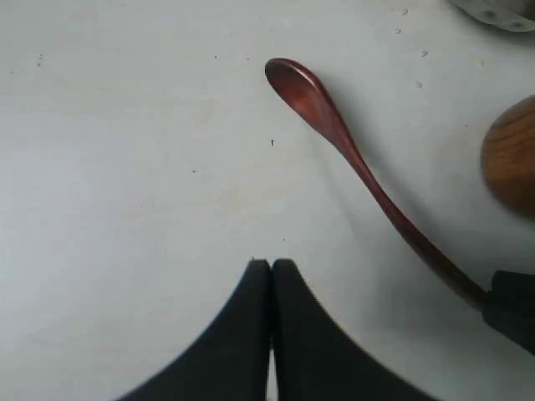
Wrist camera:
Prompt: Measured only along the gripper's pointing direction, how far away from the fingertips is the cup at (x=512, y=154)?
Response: Around 10 cm to go.

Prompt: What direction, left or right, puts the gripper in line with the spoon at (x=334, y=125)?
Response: I'd say right.

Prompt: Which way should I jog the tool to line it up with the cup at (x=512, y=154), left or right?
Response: Looks like right.

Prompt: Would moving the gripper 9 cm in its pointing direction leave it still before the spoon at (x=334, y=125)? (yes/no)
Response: Yes.

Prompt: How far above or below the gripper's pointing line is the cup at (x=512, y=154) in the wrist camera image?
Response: 1 cm up in the wrist view.

